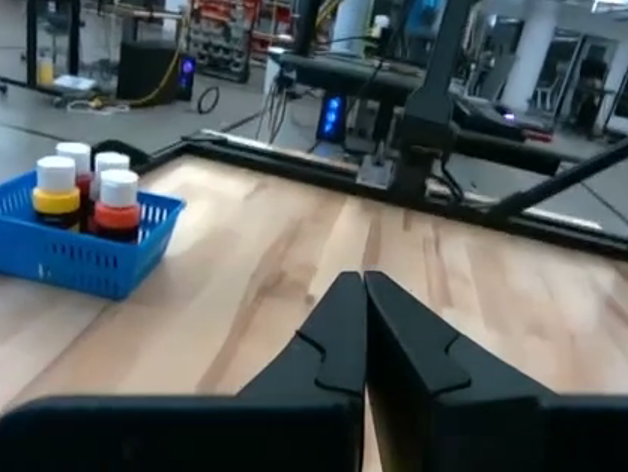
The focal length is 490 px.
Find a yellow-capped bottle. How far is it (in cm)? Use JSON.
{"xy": [54, 193], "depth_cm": 37.5}
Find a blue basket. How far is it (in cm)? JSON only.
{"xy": [38, 253], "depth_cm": 37.7}
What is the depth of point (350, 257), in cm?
55.4
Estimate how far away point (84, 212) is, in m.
0.411
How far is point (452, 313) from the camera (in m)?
0.482
